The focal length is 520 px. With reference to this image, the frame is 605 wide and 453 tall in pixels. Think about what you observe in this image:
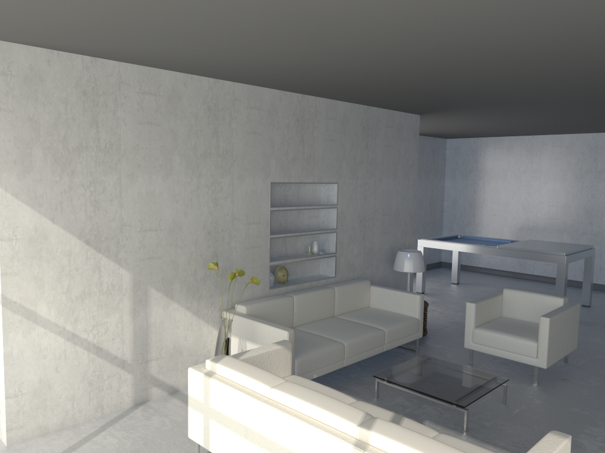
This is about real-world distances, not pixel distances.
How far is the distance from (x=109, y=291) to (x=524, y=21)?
10.1 feet

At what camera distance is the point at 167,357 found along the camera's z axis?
4.10 meters

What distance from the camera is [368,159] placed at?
571 cm

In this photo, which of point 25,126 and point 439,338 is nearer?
point 25,126

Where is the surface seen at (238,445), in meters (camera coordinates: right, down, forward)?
(-0.34, 1.17, 2.79)

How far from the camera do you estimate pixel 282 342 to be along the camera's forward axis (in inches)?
142

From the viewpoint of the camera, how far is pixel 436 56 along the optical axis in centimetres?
329

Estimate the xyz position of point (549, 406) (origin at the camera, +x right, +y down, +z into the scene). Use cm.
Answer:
(190, 139, 403)

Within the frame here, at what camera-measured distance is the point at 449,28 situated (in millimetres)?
2665

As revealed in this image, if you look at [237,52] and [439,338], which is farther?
[439,338]

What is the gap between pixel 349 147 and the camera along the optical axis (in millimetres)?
5467

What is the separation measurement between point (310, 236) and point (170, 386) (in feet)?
6.86

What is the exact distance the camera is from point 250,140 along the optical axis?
452 cm

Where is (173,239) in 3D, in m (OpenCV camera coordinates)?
(-0.99, 0.10, 4.05)

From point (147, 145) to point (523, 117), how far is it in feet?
15.2

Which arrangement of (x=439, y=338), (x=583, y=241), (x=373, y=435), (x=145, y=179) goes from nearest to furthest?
(x=373, y=435) < (x=145, y=179) < (x=439, y=338) < (x=583, y=241)

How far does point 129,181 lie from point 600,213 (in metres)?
7.47

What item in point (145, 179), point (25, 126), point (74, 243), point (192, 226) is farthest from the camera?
point (192, 226)

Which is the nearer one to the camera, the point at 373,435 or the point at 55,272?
the point at 373,435

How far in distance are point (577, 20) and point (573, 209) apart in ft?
22.4

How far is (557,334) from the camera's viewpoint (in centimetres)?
452

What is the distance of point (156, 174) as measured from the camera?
3.90 meters

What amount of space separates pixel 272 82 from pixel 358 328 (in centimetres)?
227
